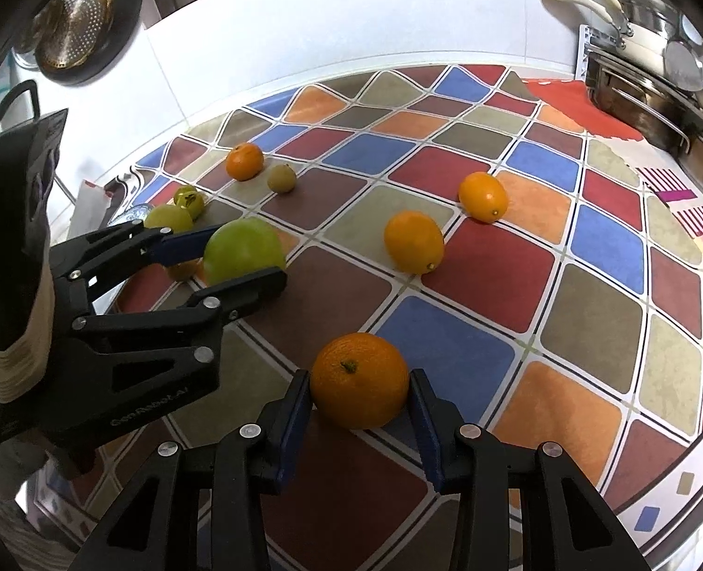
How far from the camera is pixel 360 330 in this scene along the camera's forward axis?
15.1 cm

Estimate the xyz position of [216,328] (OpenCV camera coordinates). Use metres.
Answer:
(-0.054, 0.017, 0.106)

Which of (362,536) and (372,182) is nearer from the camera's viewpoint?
(362,536)

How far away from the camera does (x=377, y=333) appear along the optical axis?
0.15 metres

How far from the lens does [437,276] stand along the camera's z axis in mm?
161

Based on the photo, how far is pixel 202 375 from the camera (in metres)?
0.09

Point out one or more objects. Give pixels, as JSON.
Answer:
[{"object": "strainer", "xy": [76, 30]}]

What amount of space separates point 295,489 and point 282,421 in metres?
0.06

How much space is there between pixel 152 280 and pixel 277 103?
29.5 cm

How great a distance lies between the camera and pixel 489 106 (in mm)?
298

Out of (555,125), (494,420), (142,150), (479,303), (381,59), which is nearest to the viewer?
(494,420)

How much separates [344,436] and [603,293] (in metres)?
0.17

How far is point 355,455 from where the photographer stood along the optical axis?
11.3 centimetres

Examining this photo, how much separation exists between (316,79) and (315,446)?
0.44 meters

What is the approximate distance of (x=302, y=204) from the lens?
225mm

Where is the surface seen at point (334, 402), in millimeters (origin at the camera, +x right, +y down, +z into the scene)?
(-6, 43, 100)

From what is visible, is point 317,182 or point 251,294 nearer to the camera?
point 251,294

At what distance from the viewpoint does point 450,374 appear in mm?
127
